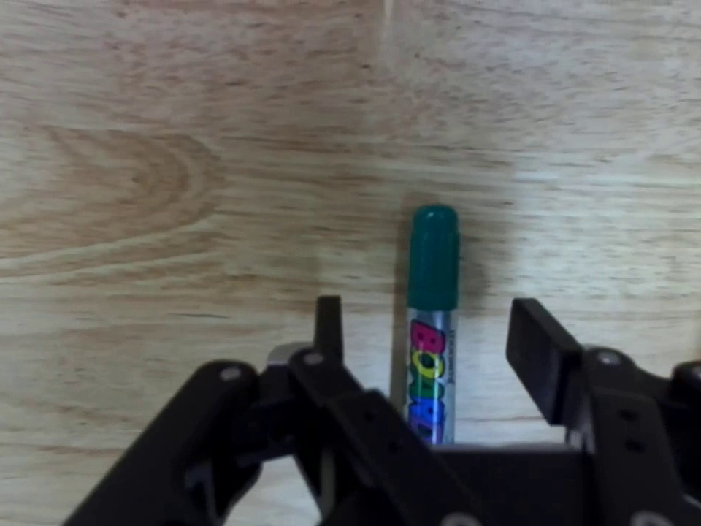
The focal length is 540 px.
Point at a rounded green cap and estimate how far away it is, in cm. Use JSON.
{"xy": [435, 223], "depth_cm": 17.2}
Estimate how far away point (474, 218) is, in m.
0.186
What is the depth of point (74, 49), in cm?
16.8
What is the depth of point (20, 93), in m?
0.168
